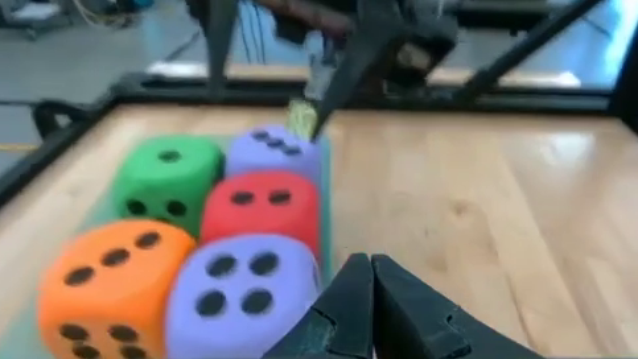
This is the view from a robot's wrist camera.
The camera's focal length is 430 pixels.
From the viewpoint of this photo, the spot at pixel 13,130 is 96.7 in away.
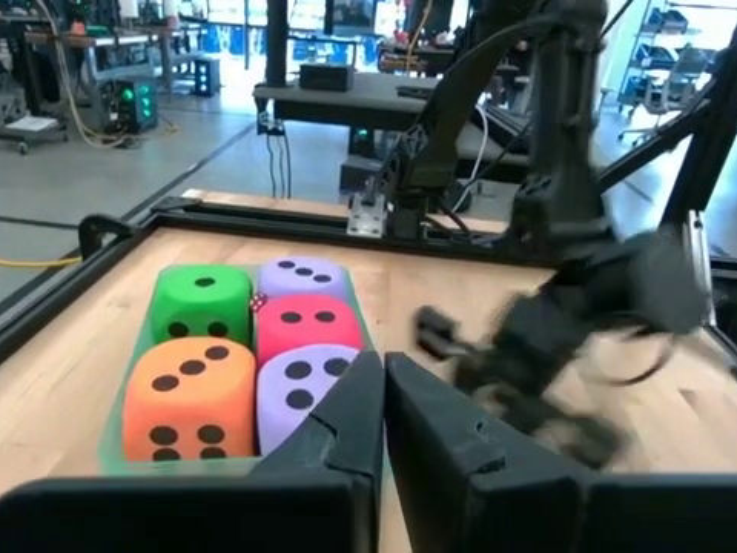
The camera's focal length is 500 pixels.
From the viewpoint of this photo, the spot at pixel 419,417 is 3.1 in away.
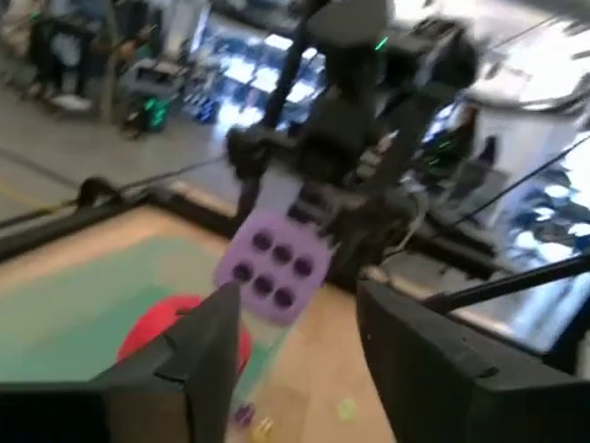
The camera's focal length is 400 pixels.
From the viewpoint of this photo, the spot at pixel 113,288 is 16.1 in away.
